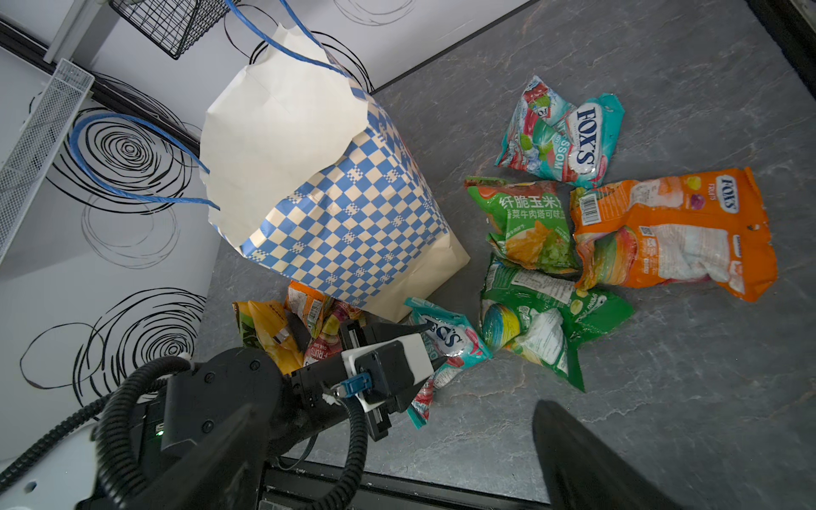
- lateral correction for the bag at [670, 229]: right
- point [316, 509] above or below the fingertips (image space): below
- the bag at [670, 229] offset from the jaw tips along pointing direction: 19.9 centimeters
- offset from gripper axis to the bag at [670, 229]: right 27.3 centimeters / down 2.1 centimeters
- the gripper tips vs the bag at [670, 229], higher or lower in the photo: lower
